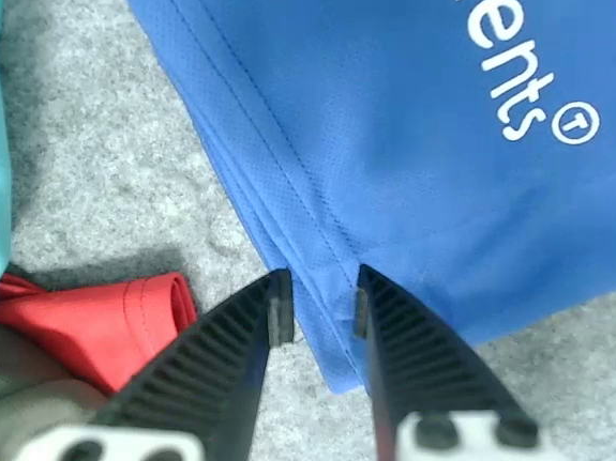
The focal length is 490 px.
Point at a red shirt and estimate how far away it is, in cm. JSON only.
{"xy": [95, 316], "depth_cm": 14.8}
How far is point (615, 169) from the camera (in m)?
0.155
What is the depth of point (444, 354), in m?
0.093
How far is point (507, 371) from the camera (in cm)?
20.1
